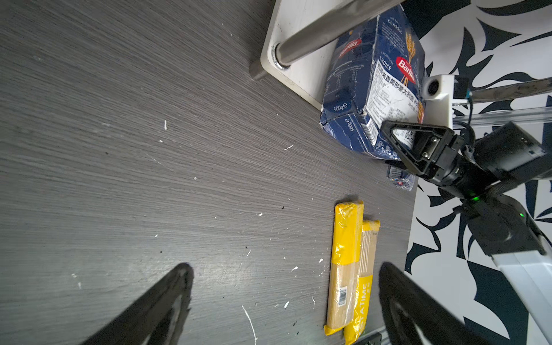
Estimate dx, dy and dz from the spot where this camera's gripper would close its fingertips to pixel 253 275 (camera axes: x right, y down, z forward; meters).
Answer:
(-0.044, 0.113, 0.213)

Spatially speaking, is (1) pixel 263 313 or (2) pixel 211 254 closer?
(2) pixel 211 254

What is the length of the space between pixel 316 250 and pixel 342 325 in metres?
0.184

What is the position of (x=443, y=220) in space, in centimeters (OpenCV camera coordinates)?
(61.2, 19.5, 73.1)

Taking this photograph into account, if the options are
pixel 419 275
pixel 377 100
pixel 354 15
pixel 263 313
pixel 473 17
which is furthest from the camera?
pixel 419 275

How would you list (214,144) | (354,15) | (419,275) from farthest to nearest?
1. (419,275)
2. (214,144)
3. (354,15)

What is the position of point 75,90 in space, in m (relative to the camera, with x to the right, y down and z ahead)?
(-0.190, -0.065, 0.177)

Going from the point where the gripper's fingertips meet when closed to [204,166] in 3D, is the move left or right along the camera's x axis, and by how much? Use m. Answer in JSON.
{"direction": "left", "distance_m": 0.100}

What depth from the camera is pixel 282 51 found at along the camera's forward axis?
22.3cm

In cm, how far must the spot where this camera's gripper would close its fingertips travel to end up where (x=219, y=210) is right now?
19.3

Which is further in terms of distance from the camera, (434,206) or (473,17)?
(434,206)

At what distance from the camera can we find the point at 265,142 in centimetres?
30.9

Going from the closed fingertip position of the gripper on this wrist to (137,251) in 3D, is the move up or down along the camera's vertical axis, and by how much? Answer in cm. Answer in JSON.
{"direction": "down", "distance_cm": 3.7}

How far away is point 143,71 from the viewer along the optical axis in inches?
8.16

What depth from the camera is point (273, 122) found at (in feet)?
1.040

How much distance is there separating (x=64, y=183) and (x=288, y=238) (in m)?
0.295

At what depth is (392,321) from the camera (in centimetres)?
7.9

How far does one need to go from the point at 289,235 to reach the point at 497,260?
1.007 ft

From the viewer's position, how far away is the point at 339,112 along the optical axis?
23.4 cm

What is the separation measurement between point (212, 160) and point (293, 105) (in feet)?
0.561

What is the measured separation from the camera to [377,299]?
0.592m

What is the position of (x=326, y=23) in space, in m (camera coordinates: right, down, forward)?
(0.040, -0.118, 0.171)

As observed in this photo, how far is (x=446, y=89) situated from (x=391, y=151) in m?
0.110

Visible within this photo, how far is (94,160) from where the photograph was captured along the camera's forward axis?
18.7cm

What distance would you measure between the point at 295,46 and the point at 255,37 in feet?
0.376

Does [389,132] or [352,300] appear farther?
[352,300]

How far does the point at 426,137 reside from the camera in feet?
0.858
